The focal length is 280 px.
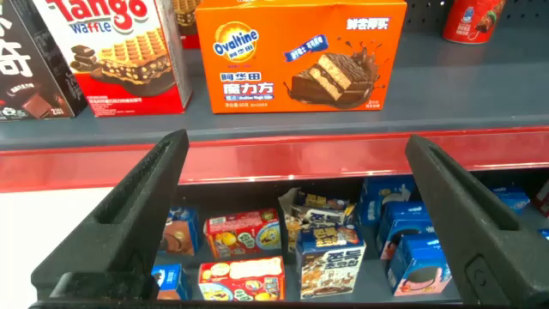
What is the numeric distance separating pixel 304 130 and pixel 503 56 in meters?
0.357

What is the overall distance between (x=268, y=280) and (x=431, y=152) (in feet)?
1.428

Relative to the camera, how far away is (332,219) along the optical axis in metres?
0.513

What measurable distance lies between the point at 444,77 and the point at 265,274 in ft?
1.308

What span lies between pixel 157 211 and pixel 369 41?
0.737 ft

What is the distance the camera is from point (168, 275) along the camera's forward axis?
479mm

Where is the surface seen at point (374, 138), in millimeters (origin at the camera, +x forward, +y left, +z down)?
(258, -91, -18)

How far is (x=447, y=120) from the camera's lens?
0.901 ft

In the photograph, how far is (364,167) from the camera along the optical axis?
268 mm

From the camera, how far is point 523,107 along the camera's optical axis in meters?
0.291

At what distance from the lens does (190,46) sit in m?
0.432

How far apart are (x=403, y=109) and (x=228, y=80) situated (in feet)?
0.589

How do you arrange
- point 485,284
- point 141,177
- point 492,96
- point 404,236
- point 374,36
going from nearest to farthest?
point 485,284, point 141,177, point 374,36, point 492,96, point 404,236

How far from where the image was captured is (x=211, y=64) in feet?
0.837

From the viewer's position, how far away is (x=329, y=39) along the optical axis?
0.796ft

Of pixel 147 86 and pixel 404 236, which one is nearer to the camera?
pixel 147 86

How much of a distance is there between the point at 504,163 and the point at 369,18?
0.622ft

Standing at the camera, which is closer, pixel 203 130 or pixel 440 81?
pixel 203 130

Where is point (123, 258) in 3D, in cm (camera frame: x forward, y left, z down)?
(7.5, 4.0, 2.7)

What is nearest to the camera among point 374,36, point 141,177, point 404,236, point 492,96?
point 141,177

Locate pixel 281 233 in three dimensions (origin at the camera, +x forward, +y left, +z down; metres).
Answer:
(0.601, -0.016, 0.157)

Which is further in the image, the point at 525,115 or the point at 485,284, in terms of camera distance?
the point at 525,115

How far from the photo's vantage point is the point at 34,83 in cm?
26.8
